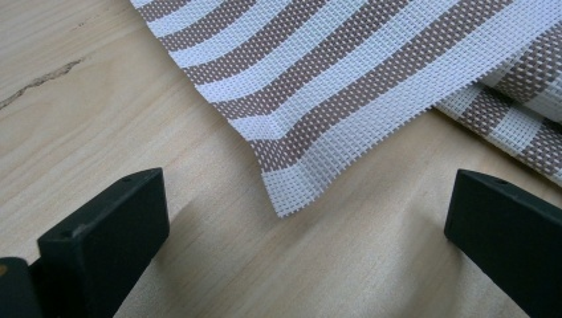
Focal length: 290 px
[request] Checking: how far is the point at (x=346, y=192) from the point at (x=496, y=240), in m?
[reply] 0.05m
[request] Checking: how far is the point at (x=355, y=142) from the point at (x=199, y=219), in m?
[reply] 0.06m
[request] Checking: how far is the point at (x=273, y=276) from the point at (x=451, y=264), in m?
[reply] 0.06m
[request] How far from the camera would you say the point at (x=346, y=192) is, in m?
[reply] 0.10m
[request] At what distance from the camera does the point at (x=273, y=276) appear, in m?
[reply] 0.09m
